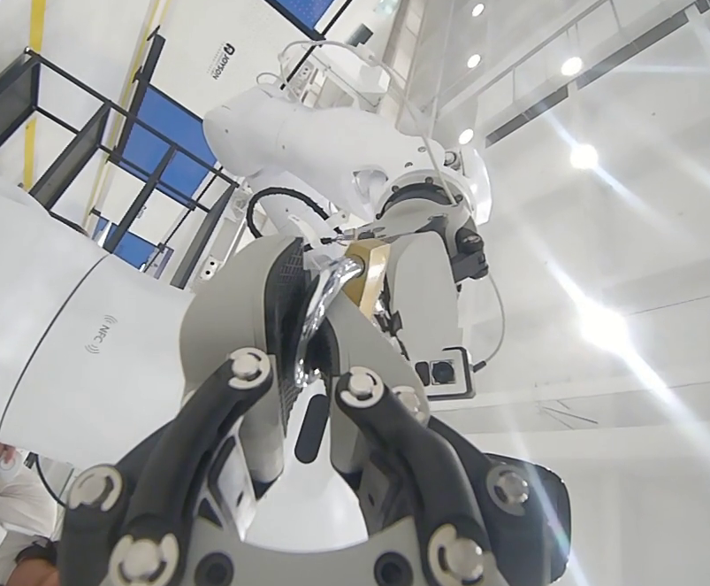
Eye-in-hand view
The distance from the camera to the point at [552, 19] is 759.6cm.
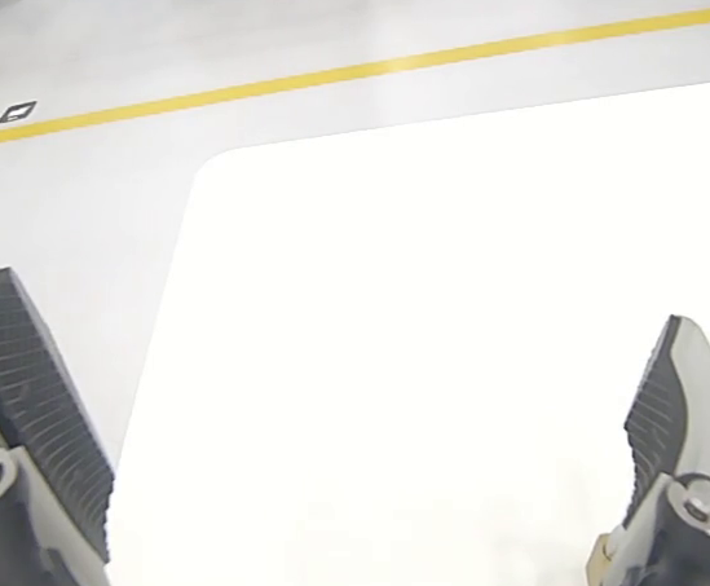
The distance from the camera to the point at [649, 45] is 179.2cm.
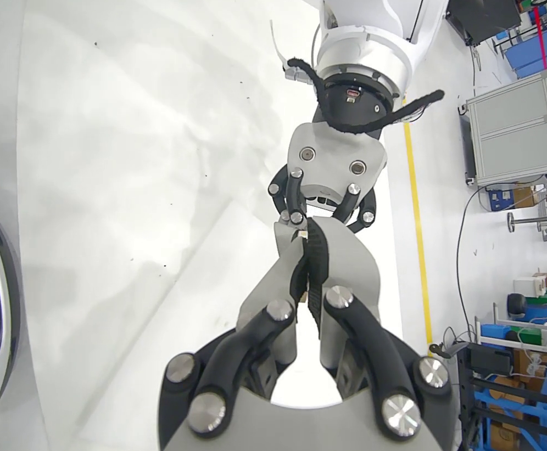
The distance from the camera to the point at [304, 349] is 40.7cm.
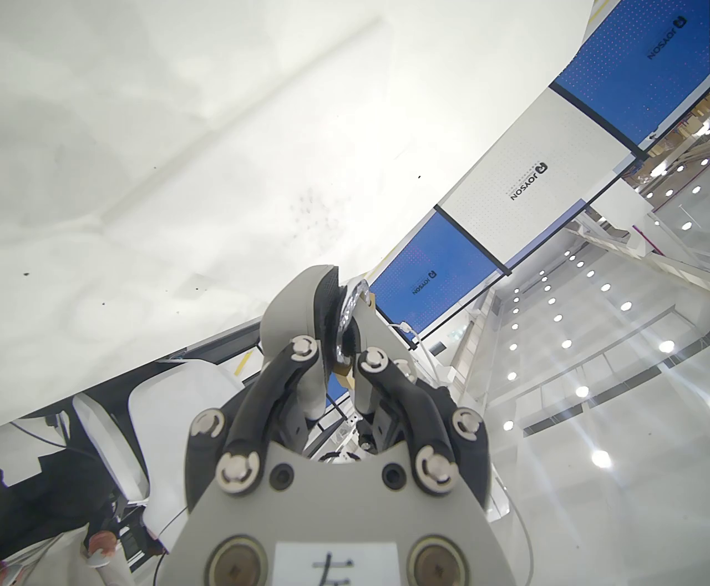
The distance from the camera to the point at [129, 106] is 10.3cm.
